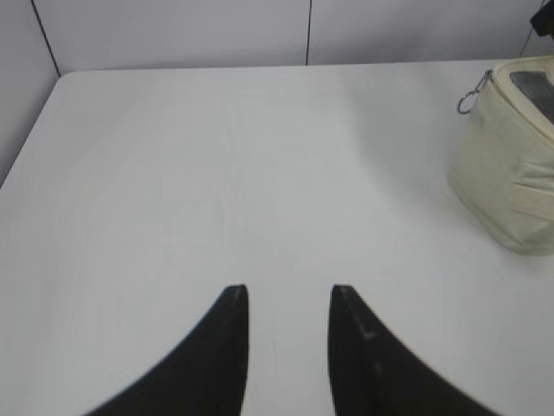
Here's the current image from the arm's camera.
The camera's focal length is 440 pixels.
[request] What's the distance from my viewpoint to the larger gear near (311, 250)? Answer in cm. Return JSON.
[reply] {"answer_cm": null}
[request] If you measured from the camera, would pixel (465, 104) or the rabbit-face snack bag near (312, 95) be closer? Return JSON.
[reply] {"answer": null}
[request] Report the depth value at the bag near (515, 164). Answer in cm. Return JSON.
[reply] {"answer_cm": 40.1}
